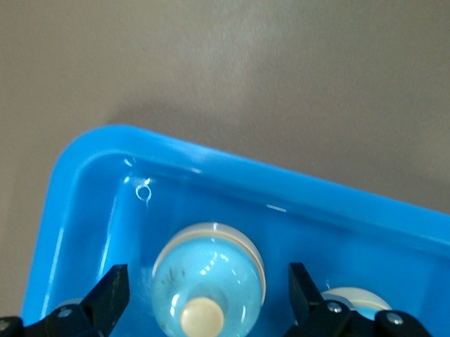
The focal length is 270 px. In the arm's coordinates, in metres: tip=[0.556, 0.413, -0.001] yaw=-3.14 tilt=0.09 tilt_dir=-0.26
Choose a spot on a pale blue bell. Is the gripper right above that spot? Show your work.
Pale blue bell: at (209, 281)
Going straight down, the gripper lands at: (208, 268)
Error right in the image ≈ 0.007 m
Error up in the image ≈ 0.016 m (measured parallel to the ground, though from here the point appears below the landing spot)
Image right, in the arm's axes = (cos(yaw), sin(yaw)) = (cos(-3.14), sin(-3.14)) = (-1.000, -0.002)
Image up, in the arm's axes = (-sin(yaw), cos(yaw)) = (0.002, -1.000)
Move = error right * image right + error up * image up = 0.007 * (-1.000, -0.002) + 0.016 * (0.002, -1.000) = (-0.007, -0.016) m
Target = tip + move = (0.556, 0.413) + (-0.007, -0.016) = (0.549, 0.397) m
Length of the move = sqrt((-0.007)^2 + (-0.016)^2) = 0.017 m
Lined up (within 0.02 m)? 0.017 < 0.02, so yes
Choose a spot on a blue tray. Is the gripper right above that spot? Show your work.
Blue tray: at (84, 161)
Going straight down, the gripper lands at: (208, 268)
Error right in the image ≈ -0.055 m
Error up in the image ≈ 0.068 m
Image right, in the arm's axes = (cos(yaw), sin(yaw)) = (cos(-3.14), sin(-3.14)) = (-1.000, -0.002)
Image up, in the arm's axes = (-sin(yaw), cos(yaw)) = (0.002, -1.000)
Move = error right * image right + error up * image up = -0.055 * (-1.000, -0.002) + 0.068 * (0.002, -1.000) = (0.055, -0.068) m
Target = tip + move = (0.556, 0.413) + (0.055, -0.068) = (0.611, 0.345) m
Length of the move = sqrt(0.055^2 + (-0.068)^2) = 0.087 m
Lined up (within 0.02 m)? 0.087 >= 0.02, so no
